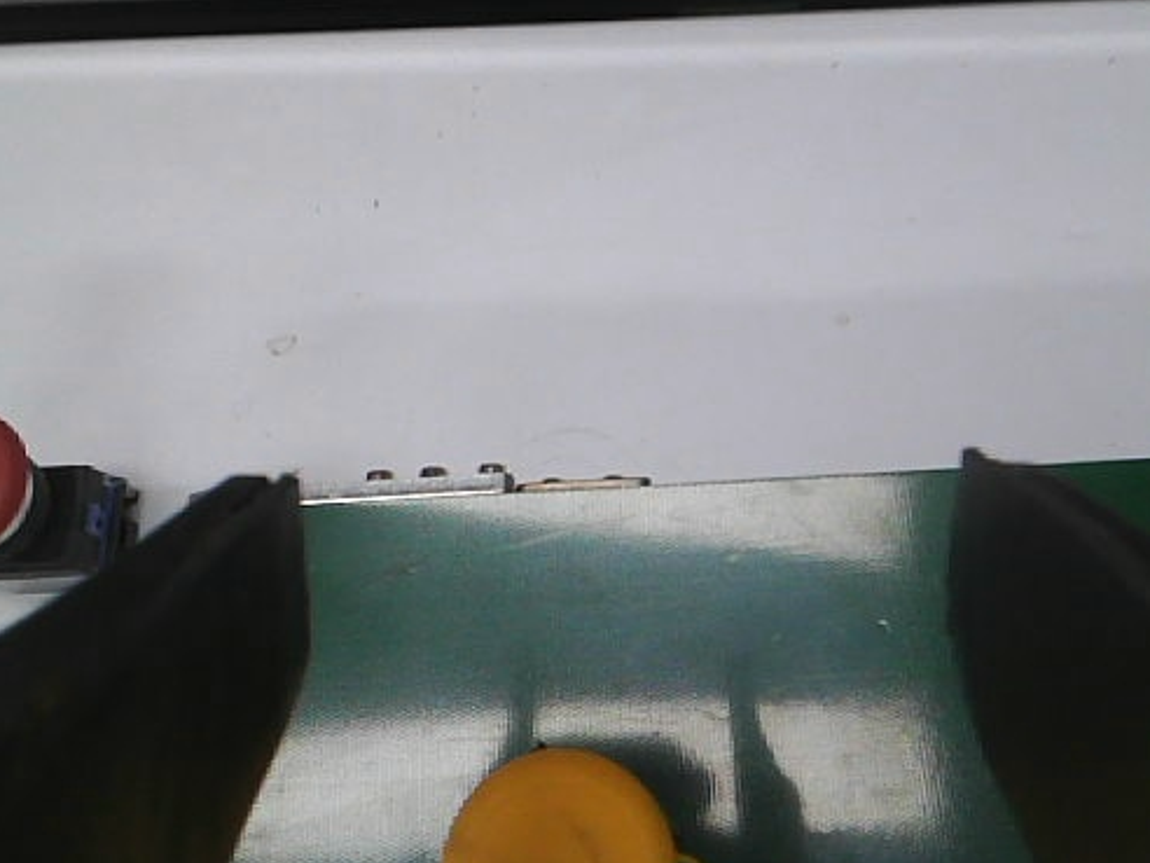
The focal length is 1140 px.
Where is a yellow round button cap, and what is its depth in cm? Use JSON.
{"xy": [569, 829], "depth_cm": 20.7}
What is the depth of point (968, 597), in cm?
11.2
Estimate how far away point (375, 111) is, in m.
0.399
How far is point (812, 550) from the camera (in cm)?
27.1
